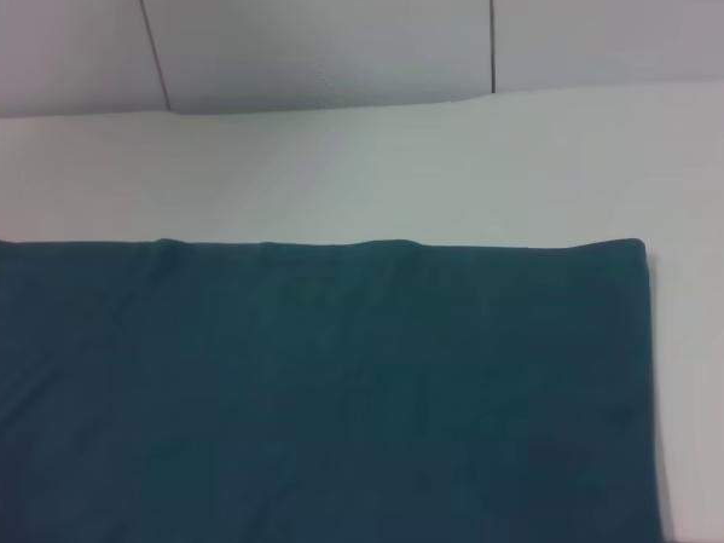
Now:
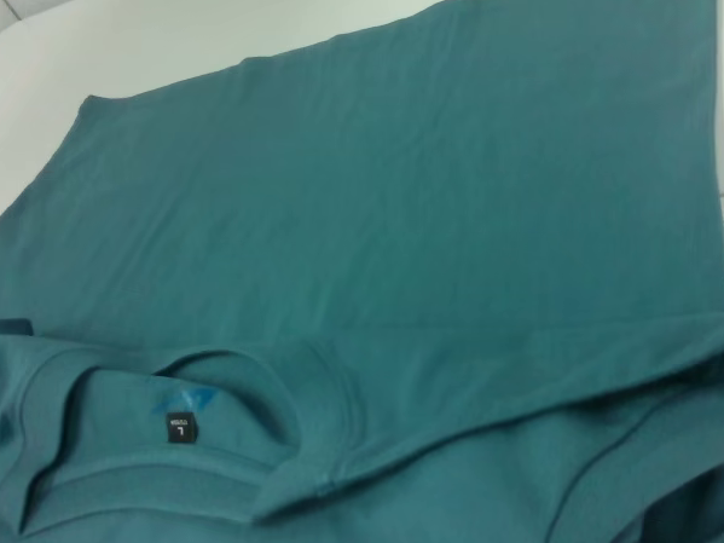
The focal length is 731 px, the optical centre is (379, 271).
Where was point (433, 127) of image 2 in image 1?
[358, 372]
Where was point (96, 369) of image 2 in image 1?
out of view
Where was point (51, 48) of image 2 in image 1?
out of view
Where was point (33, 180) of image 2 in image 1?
out of view
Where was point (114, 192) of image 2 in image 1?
out of view
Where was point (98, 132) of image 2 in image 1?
out of view
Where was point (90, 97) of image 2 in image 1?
out of view
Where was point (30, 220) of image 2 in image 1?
out of view
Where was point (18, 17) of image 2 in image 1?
out of view
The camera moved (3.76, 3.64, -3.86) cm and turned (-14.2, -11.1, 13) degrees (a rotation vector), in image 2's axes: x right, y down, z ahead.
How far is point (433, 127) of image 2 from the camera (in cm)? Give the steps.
Same point in image 1: (358, 372)
Lens distortion: small
With the camera's turn undone = (358, 372) rotated by (14.2, 11.1, -13) degrees = (503, 177)
Parallax in x = 503 - 433 = 70 px
Pixels from centre = 503 - 379 = 124 px
Depth = (focal length * move right - pixels from centre * move ahead) / parallax = (731 * 3.76 - 124 * (-3.86)) / 70 = (2748.56 - (-478.64)) / 70 = 3227.2 / 70 = 46.1 cm
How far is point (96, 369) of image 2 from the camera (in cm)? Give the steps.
Same point in image 1: out of view, so can't triangulate
Depth by eye: about 41.9 cm
